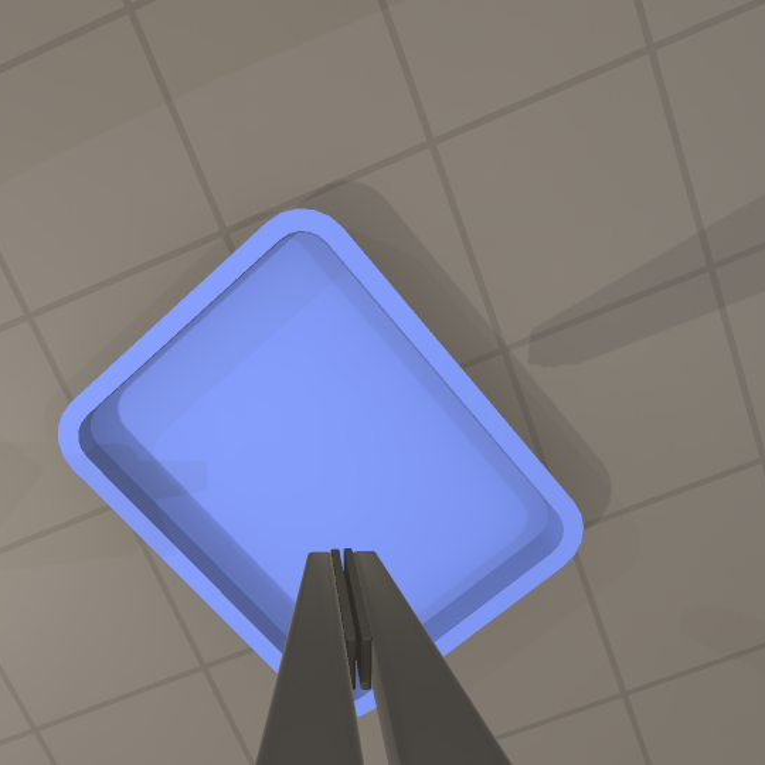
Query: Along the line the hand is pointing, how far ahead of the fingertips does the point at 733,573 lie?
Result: About 5.6cm.
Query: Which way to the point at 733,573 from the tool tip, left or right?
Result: Right, judging by the image.
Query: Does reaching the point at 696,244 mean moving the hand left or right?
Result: Right, that's it.
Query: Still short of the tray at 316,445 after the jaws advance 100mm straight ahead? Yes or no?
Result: no
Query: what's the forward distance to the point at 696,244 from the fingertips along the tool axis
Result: I'd say 5.9cm.
